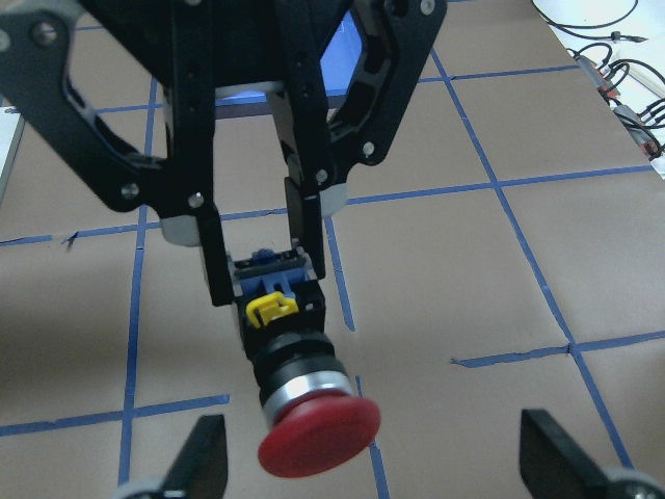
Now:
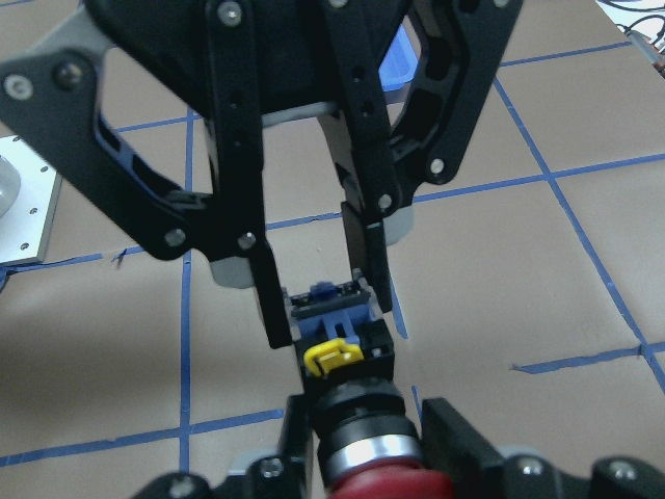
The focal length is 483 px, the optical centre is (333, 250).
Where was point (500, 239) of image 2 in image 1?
[447, 241]
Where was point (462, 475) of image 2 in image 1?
on the gripper
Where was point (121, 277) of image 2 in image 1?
[70, 259]
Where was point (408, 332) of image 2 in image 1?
[355, 325]
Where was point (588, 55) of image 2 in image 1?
[539, 75]
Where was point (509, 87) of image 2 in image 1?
[464, 100]
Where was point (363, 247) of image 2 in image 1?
[302, 217]
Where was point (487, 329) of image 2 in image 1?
[430, 324]
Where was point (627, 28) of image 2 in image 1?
[576, 53]
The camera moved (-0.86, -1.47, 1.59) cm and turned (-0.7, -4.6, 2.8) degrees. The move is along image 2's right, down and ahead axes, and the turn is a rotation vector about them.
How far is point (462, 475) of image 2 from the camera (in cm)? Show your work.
Same point in image 1: it moves with the camera, so can't triangulate
Estimated depth ≈ 11.9 cm
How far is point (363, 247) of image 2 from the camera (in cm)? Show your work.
Same point in image 1: (302, 217)
Lens distortion: small
Without the rotation = (302, 217) rotated by (0.7, 4.6, -2.8) degrees = (339, 212)
Parallax in y = 212 - 247 = -35 px
Pixels from centre = 212 - 250 = -38 px
Depth = (focal length × move down - pixels from centre × move ahead) / parallax = (483 × (-1.47) - (-38) × 1.59) / (-35) = (-710.01 - (-60.42)) / (-35) = -649.59 / (-35) = 18.6 cm
